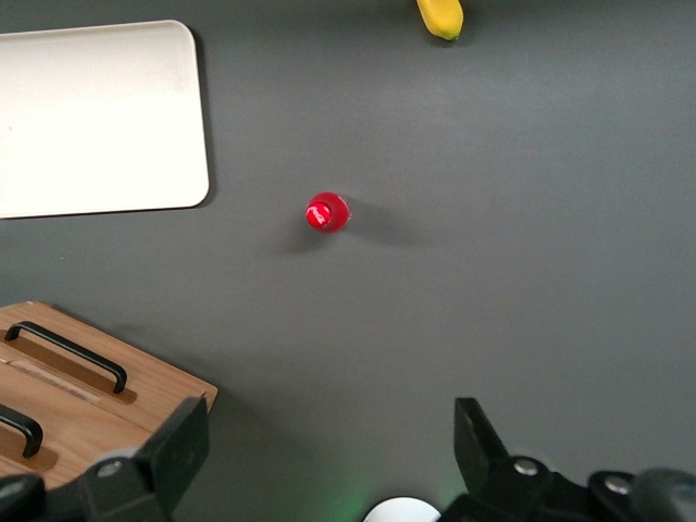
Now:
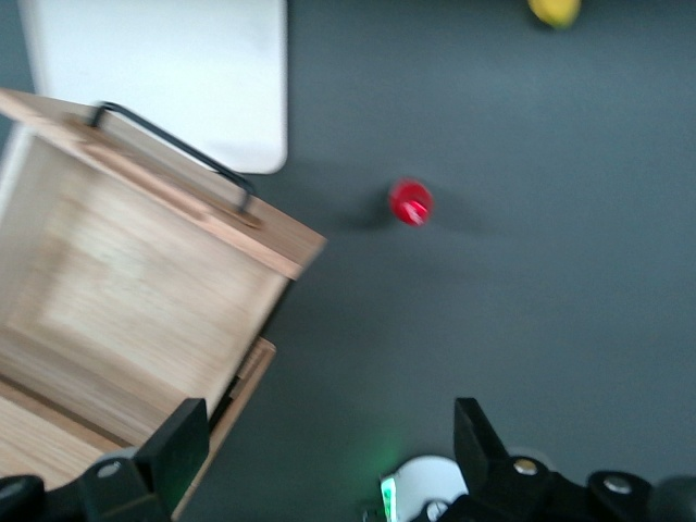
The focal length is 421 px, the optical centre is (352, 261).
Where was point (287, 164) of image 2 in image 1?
[212, 196]
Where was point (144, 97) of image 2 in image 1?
[67, 145]
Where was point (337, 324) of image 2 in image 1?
[280, 357]
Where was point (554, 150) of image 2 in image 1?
[471, 154]
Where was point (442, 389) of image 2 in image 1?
[400, 418]
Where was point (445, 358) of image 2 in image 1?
[398, 382]
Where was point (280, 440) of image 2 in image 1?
[233, 498]
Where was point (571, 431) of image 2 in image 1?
[546, 450]
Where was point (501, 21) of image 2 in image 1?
[400, 40]
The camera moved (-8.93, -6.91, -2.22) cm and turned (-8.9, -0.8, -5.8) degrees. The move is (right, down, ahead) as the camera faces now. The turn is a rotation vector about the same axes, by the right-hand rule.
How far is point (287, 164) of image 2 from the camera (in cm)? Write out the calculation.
Match in image 1: (212, 196)
Lens distortion: small
With the camera's turn undone = (212, 196) rotated by (8.9, 0.8, 5.8) degrees = (224, 113)
Parallax in x = 224 - 287 = -63 px
Pixels from centre = 224 - 352 = -128 px
Depth = (focal length * move right - pixels from centre * move ahead) / parallax = (421 * (-8.93) - (-128) * (-2.22)) / (-63) = (-3759.53 - 284.16) / (-63) = -4043.69 / (-63) = 64.2 cm
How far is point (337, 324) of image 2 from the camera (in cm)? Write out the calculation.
Match in image 1: (280, 357)
Lens distortion: small
With the camera's turn undone = (280, 357) rotated by (8.9, 0.8, 5.8) degrees = (282, 283)
Parallax in x = 282 - 337 = -55 px
Pixels from centre = 282 - 352 = -70 px
Depth = (focal length * move right - pixels from centre * move ahead) / parallax = (421 * (-8.93) - (-70) * (-2.22)) / (-55) = (-3759.53 - 155.4) / (-55) = -3914.93 / (-55) = 71.2 cm
